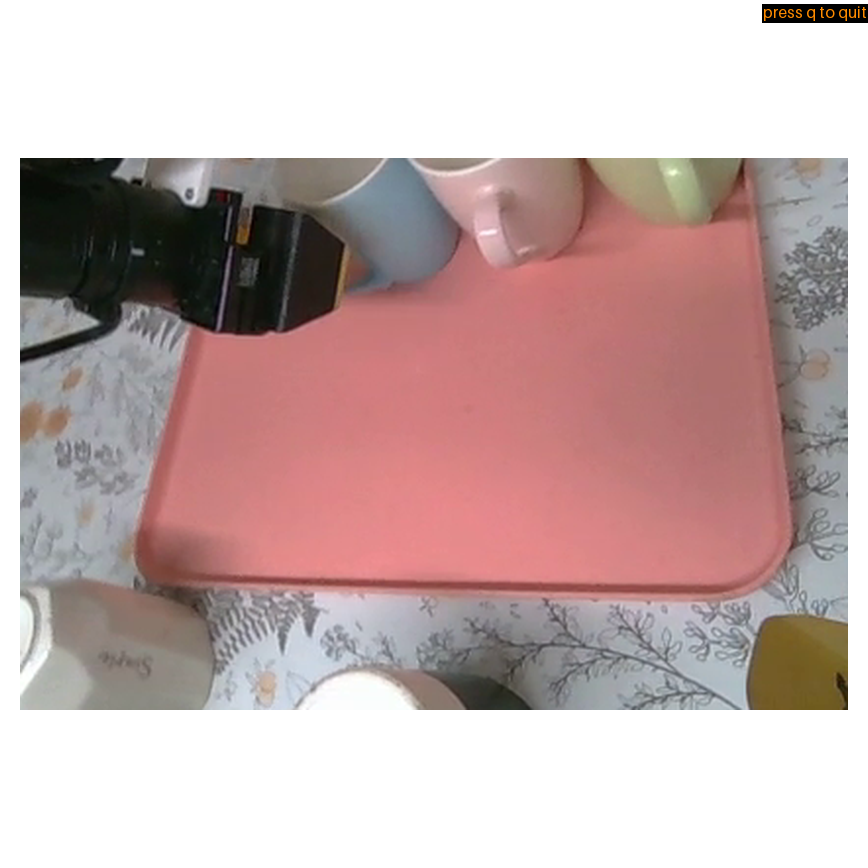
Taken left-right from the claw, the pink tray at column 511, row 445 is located 3 inches to the right.
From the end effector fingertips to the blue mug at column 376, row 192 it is 13 inches.
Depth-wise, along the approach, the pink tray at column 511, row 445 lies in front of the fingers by 11 inches.
